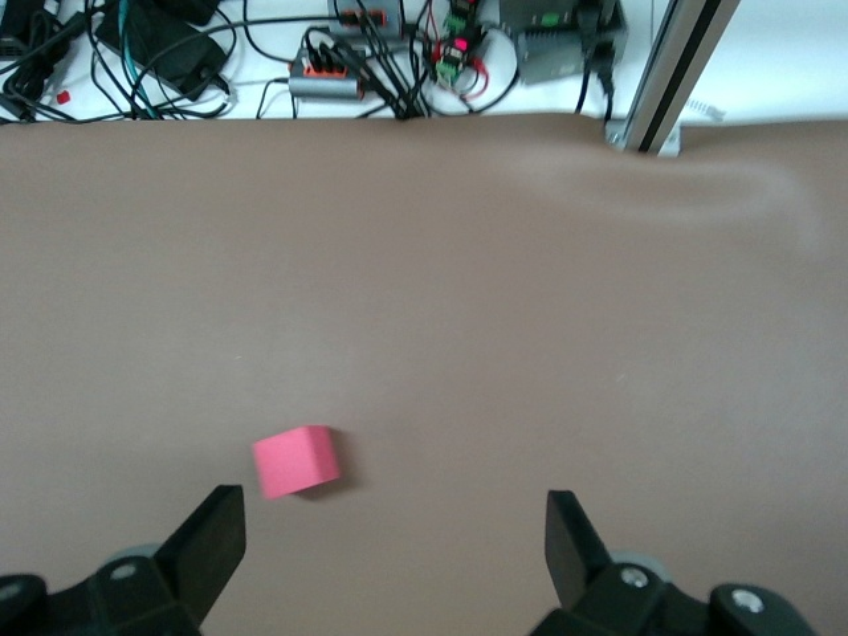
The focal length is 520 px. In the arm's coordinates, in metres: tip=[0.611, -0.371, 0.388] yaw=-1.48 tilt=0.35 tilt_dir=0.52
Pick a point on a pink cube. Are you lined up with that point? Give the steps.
Pink cube: at (296, 460)
Where the gripper would land: (477, 467)
Offset right in the image ≈ -0.176 m
Offset up in the image ≈ 0.010 m
Image right, in the arm's axes = (cos(yaw), sin(yaw)) = (cos(-1.48), sin(-1.48)) = (0.091, -0.996)
Image up, in the arm's axes = (-sin(yaw), cos(yaw)) = (0.996, 0.091)
Move = offset right · image right + offset up · image up = -0.176 · (0.091, -0.996) + 0.010 · (0.996, 0.091) = (-0.006, 0.176) m
Goal = tip + move = (0.611, -0.371) + (-0.006, 0.176) = (0.605, -0.195) m
Length of the move = √((-0.006)² + 0.176²) = 0.176 m
Lined up (within 0.02 m)? 0.176 ≥ 0.02, so no
